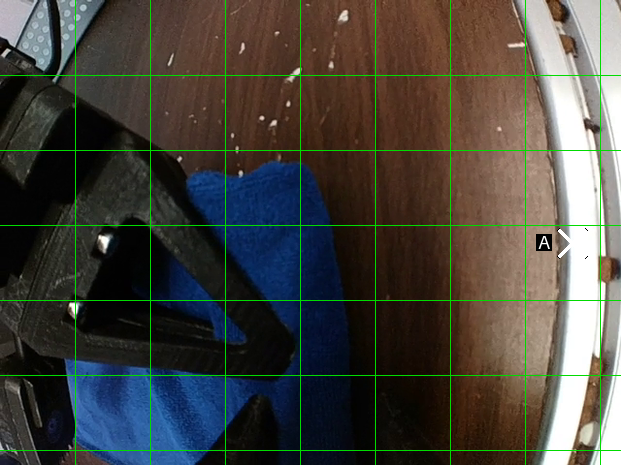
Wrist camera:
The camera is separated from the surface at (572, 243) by 7.3 centimeters.
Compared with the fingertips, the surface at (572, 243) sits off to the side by 7.0 centimeters right.
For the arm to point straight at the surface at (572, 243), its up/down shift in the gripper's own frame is 5.6 centimeters up.
